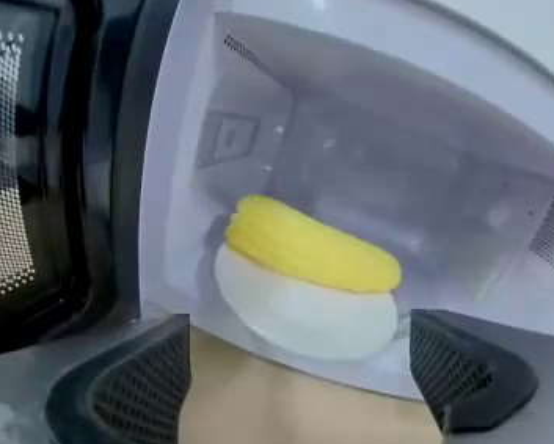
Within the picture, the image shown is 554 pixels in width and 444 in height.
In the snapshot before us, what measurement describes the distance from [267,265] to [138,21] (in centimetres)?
15.2

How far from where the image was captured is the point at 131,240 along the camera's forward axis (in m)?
0.12

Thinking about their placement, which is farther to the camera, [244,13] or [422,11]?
[244,13]

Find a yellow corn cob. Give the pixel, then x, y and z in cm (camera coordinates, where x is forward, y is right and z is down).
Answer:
(309, 245), at (16.4, 2.3, 1.7)

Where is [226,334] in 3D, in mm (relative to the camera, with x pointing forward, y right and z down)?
(160, -36, 79)

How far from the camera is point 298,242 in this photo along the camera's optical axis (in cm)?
16.3

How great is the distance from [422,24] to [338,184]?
0.952 feet

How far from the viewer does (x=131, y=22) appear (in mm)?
64

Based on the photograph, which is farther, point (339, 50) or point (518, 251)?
point (518, 251)

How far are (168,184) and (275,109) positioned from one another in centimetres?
20.8

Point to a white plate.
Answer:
[303,309]

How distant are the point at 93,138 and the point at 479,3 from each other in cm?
16.2

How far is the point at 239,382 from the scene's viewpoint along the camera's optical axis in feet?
0.50

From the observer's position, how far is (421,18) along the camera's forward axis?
6.1 centimetres

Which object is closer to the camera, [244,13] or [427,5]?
[427,5]

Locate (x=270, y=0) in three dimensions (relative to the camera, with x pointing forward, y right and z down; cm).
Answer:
(7.6, -0.5, -9.3)

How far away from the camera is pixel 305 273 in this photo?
6.47 inches

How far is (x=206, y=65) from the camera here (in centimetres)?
10.2

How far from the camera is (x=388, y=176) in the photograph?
32.8cm
